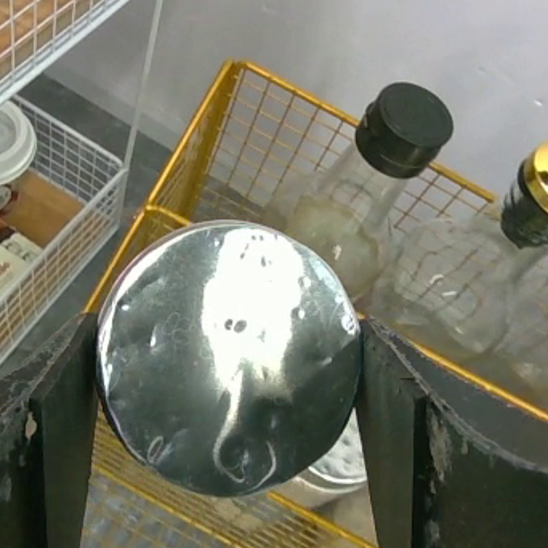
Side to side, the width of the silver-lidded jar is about 2.1 in.
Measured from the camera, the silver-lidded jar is 5.0 in away.
